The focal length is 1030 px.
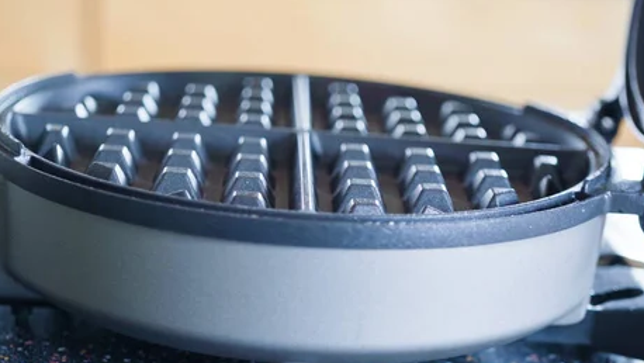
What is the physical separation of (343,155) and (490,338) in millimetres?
255

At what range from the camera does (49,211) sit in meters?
0.72

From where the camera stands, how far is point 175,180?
79cm

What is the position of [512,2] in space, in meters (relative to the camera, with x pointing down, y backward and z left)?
(-0.48, -2.74, -0.51)

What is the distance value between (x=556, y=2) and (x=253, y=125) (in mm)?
1956

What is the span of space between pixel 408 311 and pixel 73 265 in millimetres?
234

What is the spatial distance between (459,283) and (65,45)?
2.21 m

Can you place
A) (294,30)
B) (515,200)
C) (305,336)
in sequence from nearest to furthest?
1. (305,336)
2. (515,200)
3. (294,30)

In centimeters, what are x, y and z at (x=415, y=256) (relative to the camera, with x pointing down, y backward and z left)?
(5, -67, -6)

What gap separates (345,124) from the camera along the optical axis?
3.37ft

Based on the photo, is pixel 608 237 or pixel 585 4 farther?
pixel 585 4

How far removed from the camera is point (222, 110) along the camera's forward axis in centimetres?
116

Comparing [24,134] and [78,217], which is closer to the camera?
[78,217]

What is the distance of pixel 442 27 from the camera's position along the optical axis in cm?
276

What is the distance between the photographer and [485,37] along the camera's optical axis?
2769 millimetres

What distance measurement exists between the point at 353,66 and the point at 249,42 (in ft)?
0.94

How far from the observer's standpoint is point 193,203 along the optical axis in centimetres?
67

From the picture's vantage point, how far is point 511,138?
108 centimetres

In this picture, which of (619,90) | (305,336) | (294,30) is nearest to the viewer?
(305,336)

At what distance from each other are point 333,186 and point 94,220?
26 cm

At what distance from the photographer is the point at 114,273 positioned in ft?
2.29

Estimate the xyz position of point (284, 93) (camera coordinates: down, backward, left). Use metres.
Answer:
(-0.10, -1.19, 0.04)

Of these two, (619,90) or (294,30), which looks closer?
(619,90)
